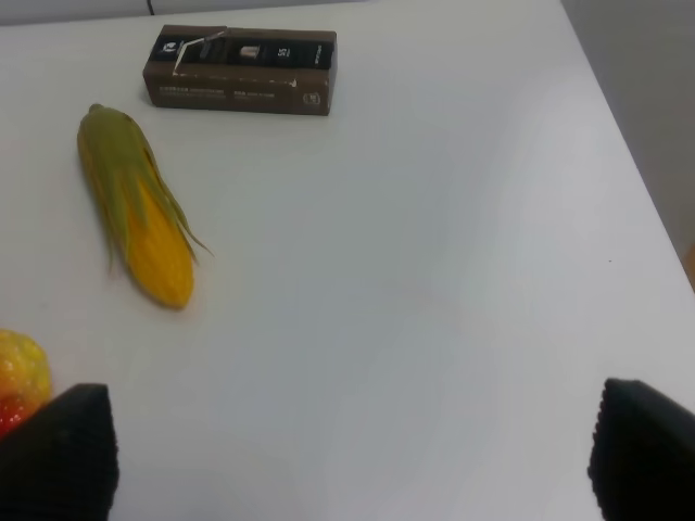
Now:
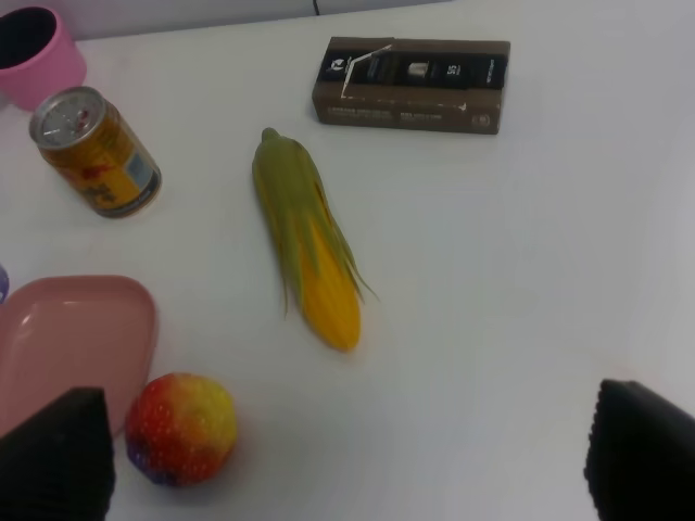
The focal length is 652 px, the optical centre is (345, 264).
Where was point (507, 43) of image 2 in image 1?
[334, 33]
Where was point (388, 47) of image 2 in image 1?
[220, 33]
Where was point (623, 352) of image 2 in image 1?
[444, 290]
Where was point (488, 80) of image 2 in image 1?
[316, 62]
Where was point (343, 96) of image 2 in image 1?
[175, 73]
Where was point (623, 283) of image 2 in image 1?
[442, 234]
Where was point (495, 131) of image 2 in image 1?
[327, 111]
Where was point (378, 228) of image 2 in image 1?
[213, 197]
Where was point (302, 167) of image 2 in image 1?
[131, 134]
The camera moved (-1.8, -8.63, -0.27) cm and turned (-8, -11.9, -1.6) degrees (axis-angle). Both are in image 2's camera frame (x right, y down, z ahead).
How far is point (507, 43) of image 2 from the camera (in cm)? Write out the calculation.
In image 1: (334, 33)
Lens distortion: small
Corrected for the turn = (334, 33) rotated by (8, 11.9, 1.6) degrees = (483, -80)
Parallax in y = -80 - 43 = -123 px
Pixels from centre = -80 - 264 = -344 px
Depth = (focal length · move down - pixels from centre · move ahead) / parallax = (652 · (-8.63) - (-344) · (-0.27)) / (-123) = (-5626.76 - 92.88) / (-123) = -5719.64 / (-123) = 46.5 cm
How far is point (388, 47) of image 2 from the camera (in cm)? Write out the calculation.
In image 1: (220, 33)
Lens distortion: small
Corrected for the turn = (220, 33) rotated by (8, 11.9, 1.6) degrees = (362, -72)
Parallax in y = -72 - 47 = -119 px
Pixels from centre = -72 - 264 = -336 px
Depth = (focal length · move down - pixels from centre · move ahead) / parallax = (652 · (-8.63) - (-336) · (-0.27)) / (-119) = (-5626.76 - 90.72) / (-119) = -5717.48 / (-119) = 48.0 cm
